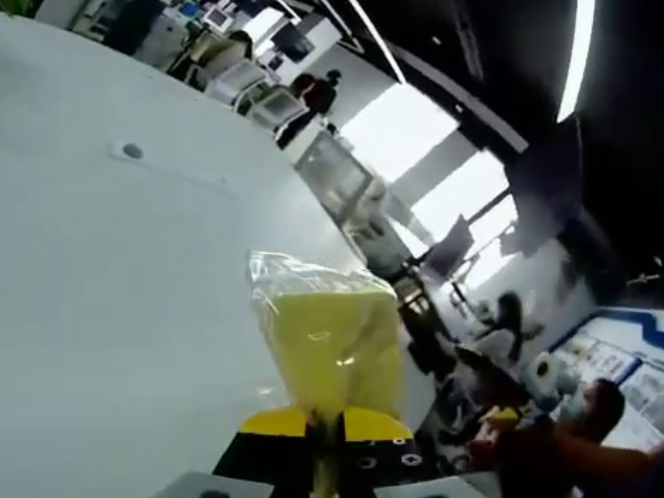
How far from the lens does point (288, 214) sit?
0.674 m

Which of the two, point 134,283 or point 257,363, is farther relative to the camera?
point 257,363

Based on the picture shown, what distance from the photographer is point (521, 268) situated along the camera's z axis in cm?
288.7

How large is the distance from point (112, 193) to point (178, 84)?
1.839 feet

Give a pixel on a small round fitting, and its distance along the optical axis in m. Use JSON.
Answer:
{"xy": [132, 152], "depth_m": 0.360}

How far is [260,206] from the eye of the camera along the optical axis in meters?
0.590

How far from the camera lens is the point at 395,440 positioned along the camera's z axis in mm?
76

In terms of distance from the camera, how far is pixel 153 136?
429 mm

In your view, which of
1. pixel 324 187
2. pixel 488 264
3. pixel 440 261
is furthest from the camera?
pixel 488 264

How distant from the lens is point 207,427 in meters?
0.213

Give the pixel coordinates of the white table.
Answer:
(41, 264)

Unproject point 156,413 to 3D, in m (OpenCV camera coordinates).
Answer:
(-0.141, 0.131, 0.185)

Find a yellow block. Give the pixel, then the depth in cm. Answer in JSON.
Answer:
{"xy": [328, 338], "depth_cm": 10.7}

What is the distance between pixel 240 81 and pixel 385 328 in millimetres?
2566

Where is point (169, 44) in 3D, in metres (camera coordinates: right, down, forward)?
(-1.492, -1.928, 2.010)

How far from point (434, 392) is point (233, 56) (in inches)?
98.48

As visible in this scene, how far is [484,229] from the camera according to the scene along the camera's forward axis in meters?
3.076

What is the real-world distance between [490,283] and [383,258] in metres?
1.698

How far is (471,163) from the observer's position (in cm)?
360.4

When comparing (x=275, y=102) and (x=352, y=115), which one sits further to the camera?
(x=352, y=115)
